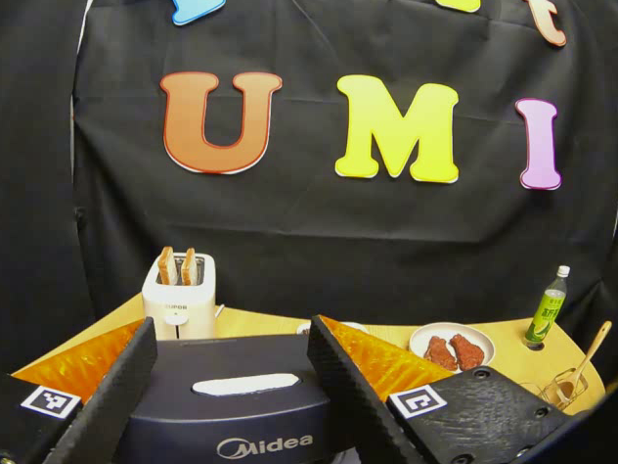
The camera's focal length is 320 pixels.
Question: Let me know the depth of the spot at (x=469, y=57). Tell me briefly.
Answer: From where the picture was taken, the spot at (x=469, y=57) is about 709 mm away.

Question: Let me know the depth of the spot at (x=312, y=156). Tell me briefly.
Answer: From where the picture was taken, the spot at (x=312, y=156) is about 792 mm away.

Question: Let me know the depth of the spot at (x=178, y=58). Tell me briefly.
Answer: From where the picture was taken, the spot at (x=178, y=58) is about 677 mm away.

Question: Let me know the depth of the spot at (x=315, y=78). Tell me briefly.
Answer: From where the picture was taken, the spot at (x=315, y=78) is about 736 mm away.

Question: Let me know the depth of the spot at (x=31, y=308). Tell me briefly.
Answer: From where the picture was taken, the spot at (x=31, y=308) is about 597 mm away.

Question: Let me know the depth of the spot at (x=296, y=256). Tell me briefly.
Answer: From where the picture was taken, the spot at (x=296, y=256) is about 851 mm away.

